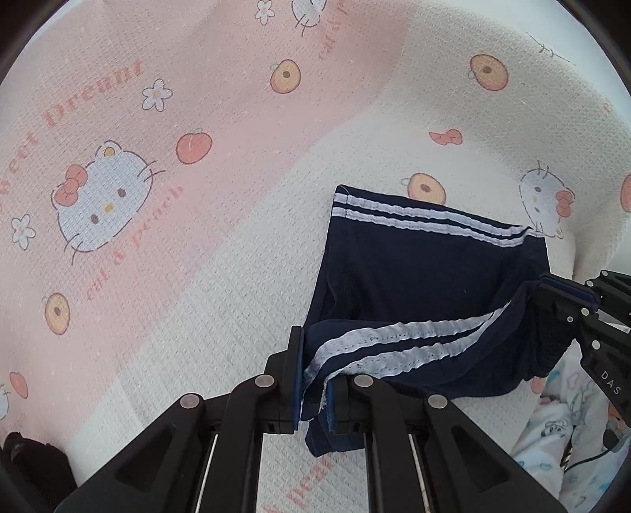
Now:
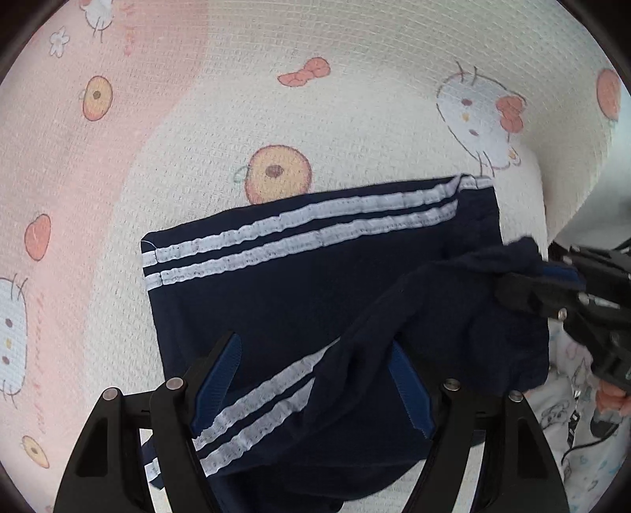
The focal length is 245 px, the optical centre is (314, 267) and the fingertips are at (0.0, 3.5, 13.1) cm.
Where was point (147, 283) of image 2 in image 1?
[333, 211]
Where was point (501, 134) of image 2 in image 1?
[555, 216]
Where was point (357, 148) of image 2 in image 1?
[471, 194]
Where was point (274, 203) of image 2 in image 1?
[426, 203]
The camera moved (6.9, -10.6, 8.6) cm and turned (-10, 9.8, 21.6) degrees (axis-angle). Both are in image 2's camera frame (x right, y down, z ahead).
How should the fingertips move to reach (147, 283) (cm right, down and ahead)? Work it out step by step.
Same point in image 1: (333, 211)
Lens distortion: significant, but it mostly cancels in the depth
Without the rotation = (333, 211) rotated by (10, -9.8, -21.6) degrees = (260, 169)
Shift in y = 169 - 283 = -114 px
Pixels from centre = 169 - 267 = -98 px
Depth = (focal length * move down - pixels from centre * move ahead) / shift = (245 * (-10.6) - (-98) * 8.6) / (-114) = (-2597 - (-842.8)) / (-114) = -1754.2 / (-114) = 15.4 cm
Right of the camera ~ -12.7 cm
Down from the camera ~ 1.2 cm
From the fingertips = (right, down, depth) - fingertips = (-12.7, 1.2, 15.4) - (0.0, 3.5, 13.1) = (-12.7, -2.3, 2.3) cm
Between the fingers? no
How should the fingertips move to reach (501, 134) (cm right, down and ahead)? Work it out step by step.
Same point in image 1: (555, 216)
Lens distortion: too large to triangulate
Estimated depth ~ 16.6 cm
Right of the camera ~ 19.0 cm
Down from the camera ~ -13.6 cm
From the fingertips = (right, down, depth) - fingertips = (19.0, -13.6, 16.6) - (0.0, 3.5, 13.1) = (19.0, -17.1, 3.5) cm
Between the fingers? no
